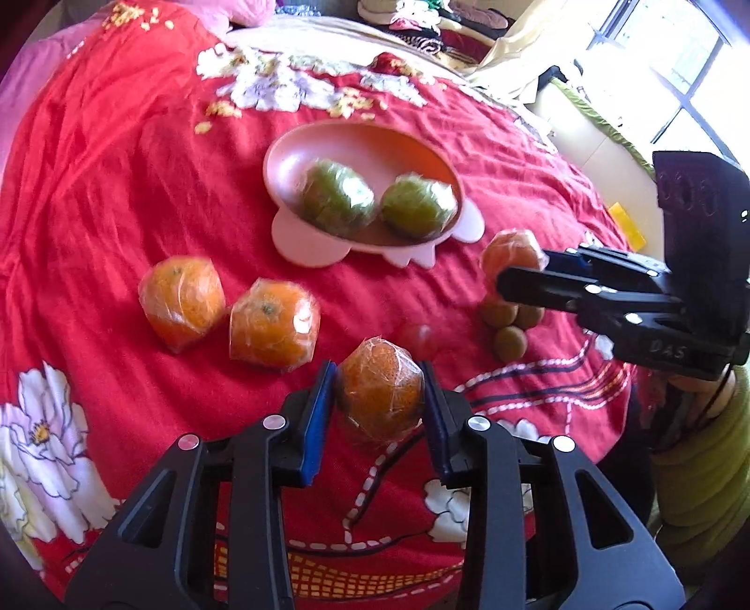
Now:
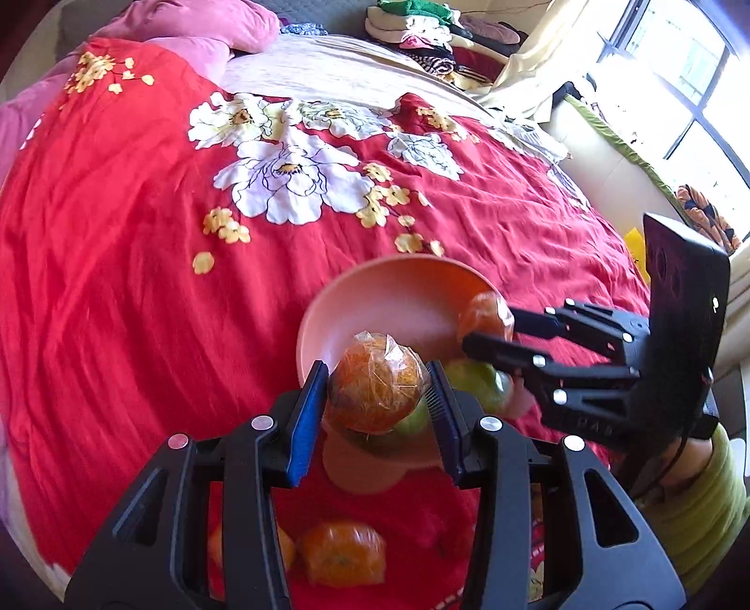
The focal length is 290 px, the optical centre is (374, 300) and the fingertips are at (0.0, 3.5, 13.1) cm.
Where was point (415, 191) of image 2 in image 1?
[377, 100]
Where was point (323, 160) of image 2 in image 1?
[305, 83]
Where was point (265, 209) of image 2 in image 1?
[255, 103]
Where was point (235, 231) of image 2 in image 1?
[230, 111]
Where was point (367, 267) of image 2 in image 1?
[329, 123]
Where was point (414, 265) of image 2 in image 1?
[368, 129]
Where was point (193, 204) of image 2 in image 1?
[199, 103]
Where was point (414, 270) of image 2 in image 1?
[368, 132]
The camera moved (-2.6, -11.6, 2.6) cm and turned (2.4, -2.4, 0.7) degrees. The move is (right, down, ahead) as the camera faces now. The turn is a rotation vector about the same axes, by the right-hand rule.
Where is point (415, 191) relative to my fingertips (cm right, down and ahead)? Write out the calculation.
Same point in image 1: (377, 100)
Lens distortion: too large to triangulate
Estimated depth ≈ 26.2 cm
Right of the camera ≈ 3.9 cm
Down from the camera ≈ -10.4 cm
Offset = (right, down, depth) - fingertips = (3.9, -10.4, 26.2) - (0.0, 3.5, 13.1) = (3.9, -13.9, 13.1) cm
Between the fingers? no
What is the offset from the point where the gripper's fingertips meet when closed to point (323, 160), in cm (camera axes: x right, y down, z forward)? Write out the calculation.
Same point in image 1: (305, 83)
Lens distortion: too large to triangulate
Estimated depth ≈ 26.8 cm
Right of the camera ≈ -5.2 cm
Down from the camera ≈ -14.3 cm
Offset = (right, down, depth) - fingertips = (-5.2, -14.3, 26.8) - (0.0, 3.5, 13.1) = (-5.2, -17.8, 13.7) cm
Between the fingers? no
